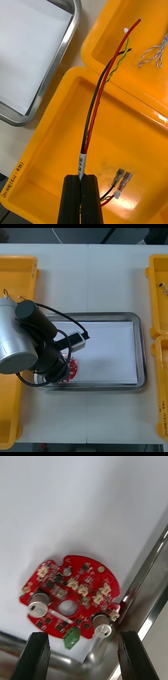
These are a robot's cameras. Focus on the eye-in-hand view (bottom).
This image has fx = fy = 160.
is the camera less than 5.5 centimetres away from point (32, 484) Nope.
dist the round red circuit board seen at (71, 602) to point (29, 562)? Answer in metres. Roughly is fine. They're about 0.05 metres apart.
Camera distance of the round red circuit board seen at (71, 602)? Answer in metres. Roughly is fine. I'd say 0.16 metres.
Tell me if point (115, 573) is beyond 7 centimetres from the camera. Yep.
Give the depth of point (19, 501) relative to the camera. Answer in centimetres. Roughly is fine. It's 13 centimetres away.
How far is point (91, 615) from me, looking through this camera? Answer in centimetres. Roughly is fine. The depth is 16 centimetres.
